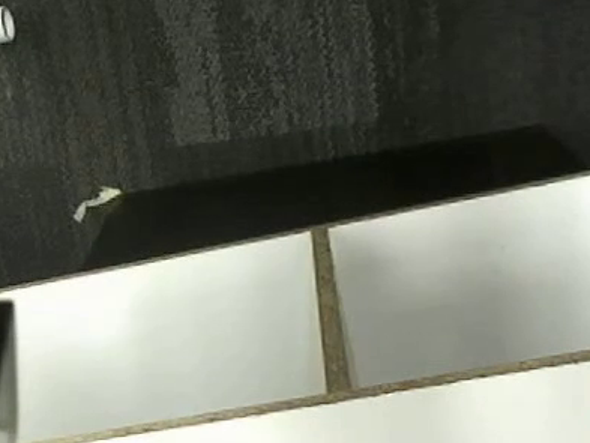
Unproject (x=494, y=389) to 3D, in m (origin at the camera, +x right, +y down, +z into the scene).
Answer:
(0.094, 0.082, 0.552)

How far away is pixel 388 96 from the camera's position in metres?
1.35

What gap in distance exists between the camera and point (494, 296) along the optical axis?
86.9 cm

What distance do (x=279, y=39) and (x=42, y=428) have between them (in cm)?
62.0

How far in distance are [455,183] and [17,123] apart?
538mm

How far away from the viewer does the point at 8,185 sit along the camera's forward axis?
4.513 ft

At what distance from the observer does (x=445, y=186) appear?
1.20m

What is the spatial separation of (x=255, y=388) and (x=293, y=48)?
57.2cm

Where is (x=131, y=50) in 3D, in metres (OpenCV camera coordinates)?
(-0.199, -0.207, 1.328)

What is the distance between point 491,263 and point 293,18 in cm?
55.3

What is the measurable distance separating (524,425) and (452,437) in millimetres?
34

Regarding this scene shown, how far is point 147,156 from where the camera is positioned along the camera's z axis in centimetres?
136.6

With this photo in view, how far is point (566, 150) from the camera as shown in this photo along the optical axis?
4.321 feet

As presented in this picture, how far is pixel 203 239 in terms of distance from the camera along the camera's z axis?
116.2 centimetres

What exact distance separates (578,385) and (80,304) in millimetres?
426

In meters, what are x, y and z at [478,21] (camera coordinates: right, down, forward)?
(0.202, -0.227, 1.328)

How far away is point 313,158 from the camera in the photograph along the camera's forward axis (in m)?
1.37

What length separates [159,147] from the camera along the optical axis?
4.472 ft
